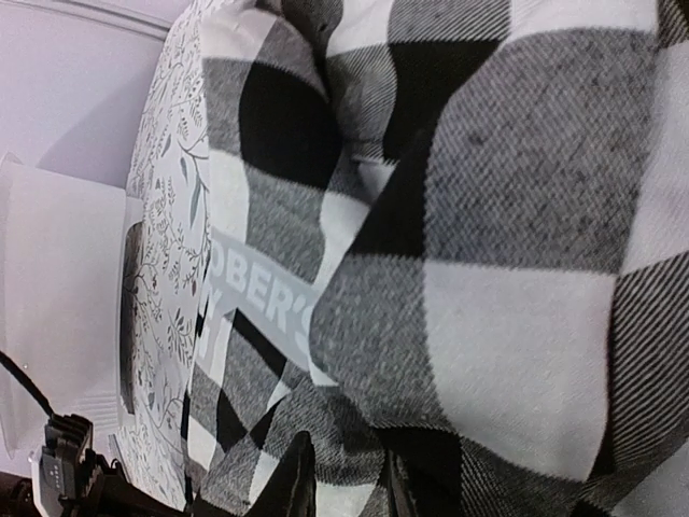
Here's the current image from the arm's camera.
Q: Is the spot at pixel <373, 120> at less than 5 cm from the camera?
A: no
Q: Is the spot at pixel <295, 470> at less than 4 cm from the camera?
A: no
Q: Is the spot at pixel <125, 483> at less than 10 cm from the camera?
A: no
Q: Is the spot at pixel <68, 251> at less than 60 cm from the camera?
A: yes
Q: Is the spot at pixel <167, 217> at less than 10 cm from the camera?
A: no
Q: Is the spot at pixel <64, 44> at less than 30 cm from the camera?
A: no
